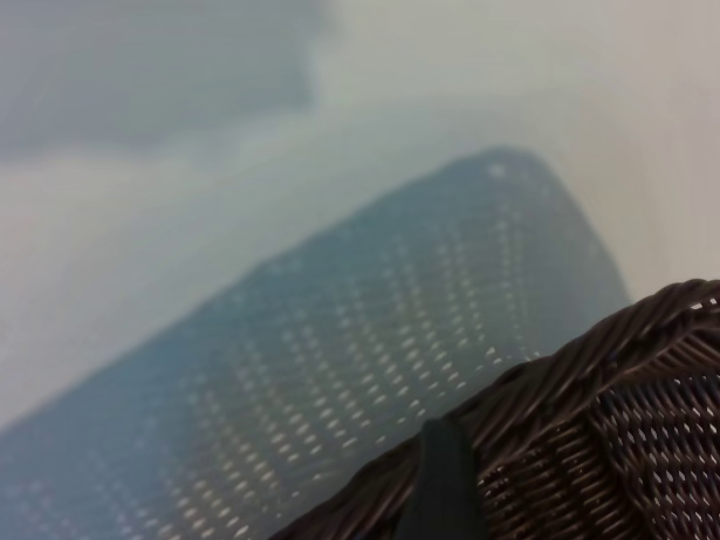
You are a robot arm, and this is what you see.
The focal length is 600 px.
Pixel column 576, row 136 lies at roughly 17 centimeters from the camera.
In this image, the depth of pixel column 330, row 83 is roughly 15 centimeters.
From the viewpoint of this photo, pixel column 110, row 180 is 14 centimeters away.
